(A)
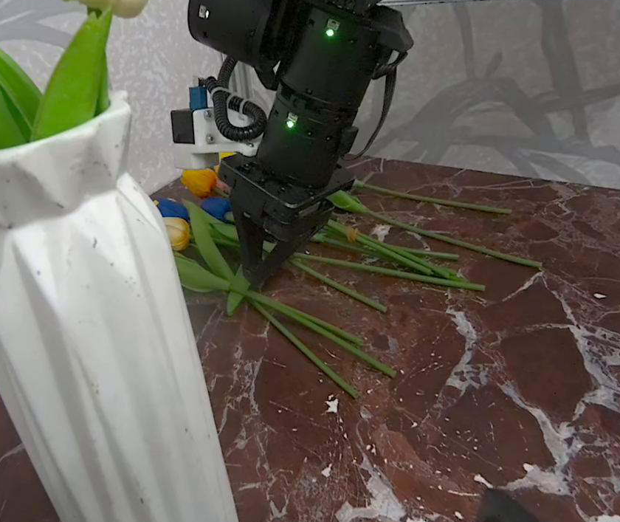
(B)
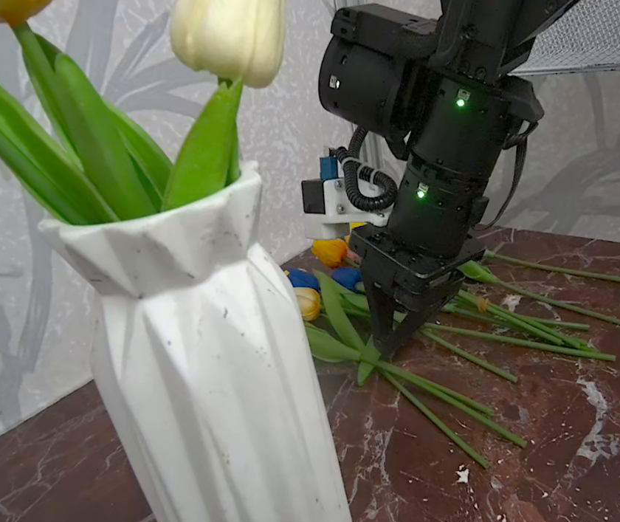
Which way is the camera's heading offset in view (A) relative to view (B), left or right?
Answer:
right
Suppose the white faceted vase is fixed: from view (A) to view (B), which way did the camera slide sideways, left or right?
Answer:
left
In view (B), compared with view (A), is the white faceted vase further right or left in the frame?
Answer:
right
